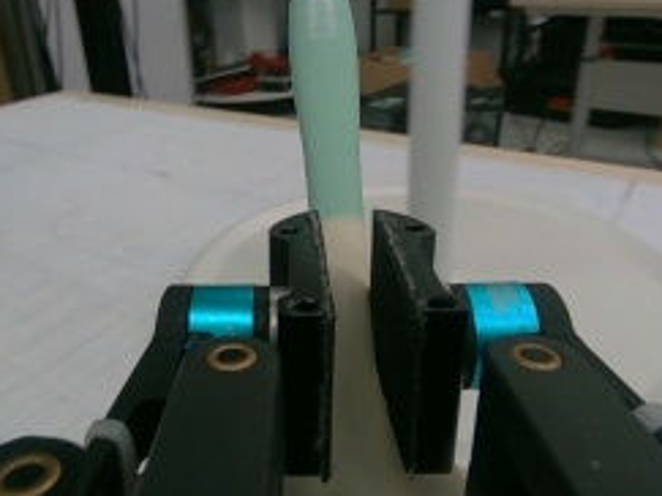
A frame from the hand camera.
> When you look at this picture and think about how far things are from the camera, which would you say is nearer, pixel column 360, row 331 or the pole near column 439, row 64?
pixel column 360, row 331
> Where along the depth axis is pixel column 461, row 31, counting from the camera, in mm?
207 millimetres
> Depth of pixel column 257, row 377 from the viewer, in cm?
6.4 centimetres
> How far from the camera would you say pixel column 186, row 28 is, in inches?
96.5 inches
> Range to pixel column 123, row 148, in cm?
46.3 centimetres
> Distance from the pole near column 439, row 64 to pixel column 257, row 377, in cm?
17.0 centimetres
